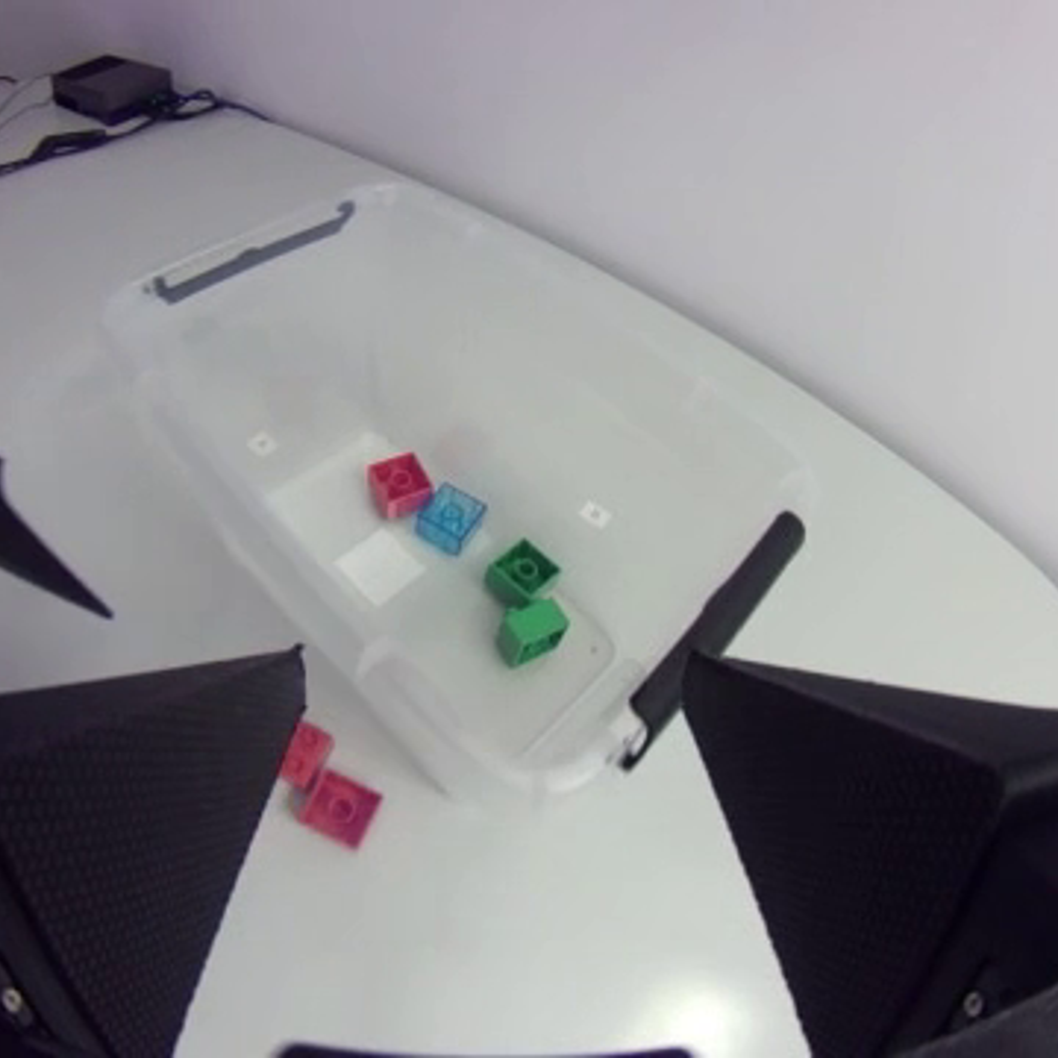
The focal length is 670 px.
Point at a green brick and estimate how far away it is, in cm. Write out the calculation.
Position in the image: (533, 630)
Edge pixels: (497, 646), (563, 613)
Size in the image = sqrt((563 - 497)^2 + (646 - 613)^2) = 74 px
True size ≈ 4.0 cm
Depth = focal length * true size / size in the image = 670 * 4.0 / 74 = 36.2 cm
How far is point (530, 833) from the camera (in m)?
0.317
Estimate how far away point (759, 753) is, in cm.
8.0
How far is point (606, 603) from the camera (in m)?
0.402
